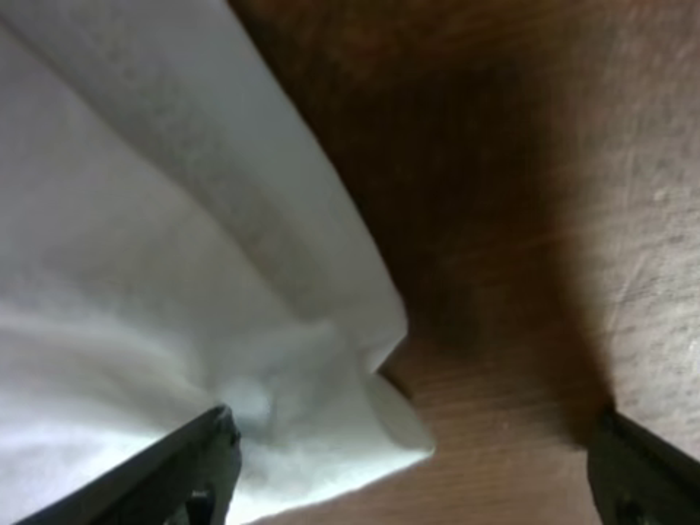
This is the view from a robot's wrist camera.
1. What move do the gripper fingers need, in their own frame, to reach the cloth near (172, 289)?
4.2 cm left; 3.2 cm up; 0.2 cm forward
